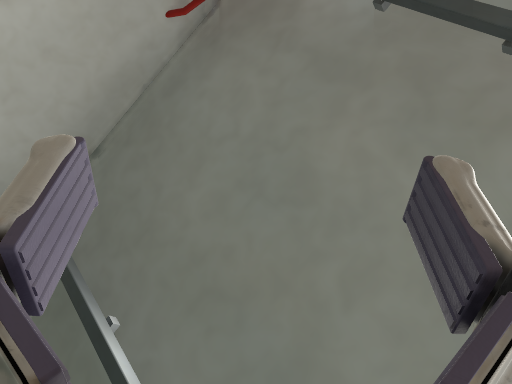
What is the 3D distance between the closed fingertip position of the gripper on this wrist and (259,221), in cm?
454.7

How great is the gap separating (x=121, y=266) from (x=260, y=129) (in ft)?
7.688

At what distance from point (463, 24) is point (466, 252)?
436.6 centimetres

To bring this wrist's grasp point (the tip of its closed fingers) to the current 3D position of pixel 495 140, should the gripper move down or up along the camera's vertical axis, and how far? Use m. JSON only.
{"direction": "up", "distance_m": 0.430}

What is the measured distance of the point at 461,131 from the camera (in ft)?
13.023

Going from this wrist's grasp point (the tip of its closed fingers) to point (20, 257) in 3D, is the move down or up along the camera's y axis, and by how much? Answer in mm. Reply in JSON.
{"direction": "down", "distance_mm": 18}

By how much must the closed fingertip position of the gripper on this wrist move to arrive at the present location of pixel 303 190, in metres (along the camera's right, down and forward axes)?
(0.482, -0.011, 4.417)

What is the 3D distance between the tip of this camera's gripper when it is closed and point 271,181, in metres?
4.670

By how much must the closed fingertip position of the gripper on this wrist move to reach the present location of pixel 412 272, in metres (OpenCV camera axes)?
(1.289, 0.667, 3.563)

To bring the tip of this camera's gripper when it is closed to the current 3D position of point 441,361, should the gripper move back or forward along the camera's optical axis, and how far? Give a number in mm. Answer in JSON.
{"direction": "forward", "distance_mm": 3204}

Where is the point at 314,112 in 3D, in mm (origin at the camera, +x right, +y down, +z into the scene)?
(636, -864, 4884)

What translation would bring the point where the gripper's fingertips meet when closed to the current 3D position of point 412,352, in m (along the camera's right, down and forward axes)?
(1.206, 1.240, 3.325)

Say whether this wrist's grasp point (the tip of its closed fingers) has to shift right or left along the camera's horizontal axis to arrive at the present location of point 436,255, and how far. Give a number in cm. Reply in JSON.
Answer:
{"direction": "right", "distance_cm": 4.8}

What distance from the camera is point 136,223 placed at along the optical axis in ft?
18.358

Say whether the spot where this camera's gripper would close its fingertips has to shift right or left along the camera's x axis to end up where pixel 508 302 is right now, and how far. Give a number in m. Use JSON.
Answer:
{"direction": "right", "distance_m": 0.051}

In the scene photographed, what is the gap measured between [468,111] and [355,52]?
1.468 m

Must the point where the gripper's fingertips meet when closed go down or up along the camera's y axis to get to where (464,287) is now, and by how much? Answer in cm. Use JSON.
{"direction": "down", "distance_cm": 2.6}

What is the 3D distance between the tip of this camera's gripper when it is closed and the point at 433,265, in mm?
56

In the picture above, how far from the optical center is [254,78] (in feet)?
18.284

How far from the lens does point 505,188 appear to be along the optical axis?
359.8 centimetres
